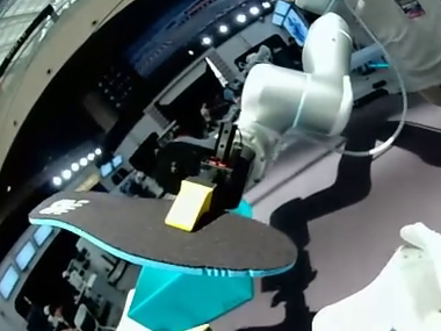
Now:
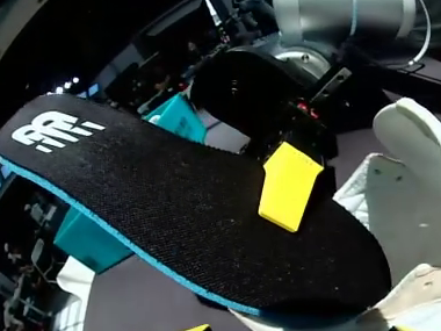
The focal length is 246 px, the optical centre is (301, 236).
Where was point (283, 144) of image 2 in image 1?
moved
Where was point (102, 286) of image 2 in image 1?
out of view
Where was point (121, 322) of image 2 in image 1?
out of view
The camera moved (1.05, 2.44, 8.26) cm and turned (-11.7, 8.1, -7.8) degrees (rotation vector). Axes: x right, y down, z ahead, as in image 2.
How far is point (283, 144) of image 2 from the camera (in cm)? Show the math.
Match in image 1: it moved, so can't triangulate
Depth by eye ≈ 12.0 cm
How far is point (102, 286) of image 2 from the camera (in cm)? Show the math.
Match in image 1: out of view, so can't triangulate
Depth by eye ≈ 38.8 cm
